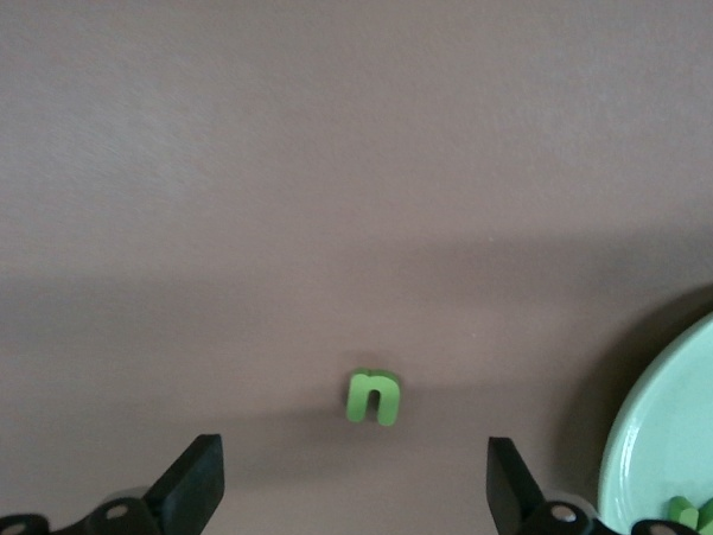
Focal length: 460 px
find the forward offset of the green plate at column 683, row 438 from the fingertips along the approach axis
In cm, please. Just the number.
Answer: 6.1
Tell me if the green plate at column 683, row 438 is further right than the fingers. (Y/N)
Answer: Y.
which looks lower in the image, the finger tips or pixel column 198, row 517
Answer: Pixel column 198, row 517.
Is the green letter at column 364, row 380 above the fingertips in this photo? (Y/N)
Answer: Y.
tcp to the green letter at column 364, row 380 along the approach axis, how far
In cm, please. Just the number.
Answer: 4.6
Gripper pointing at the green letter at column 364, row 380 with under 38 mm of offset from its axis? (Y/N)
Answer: Y.
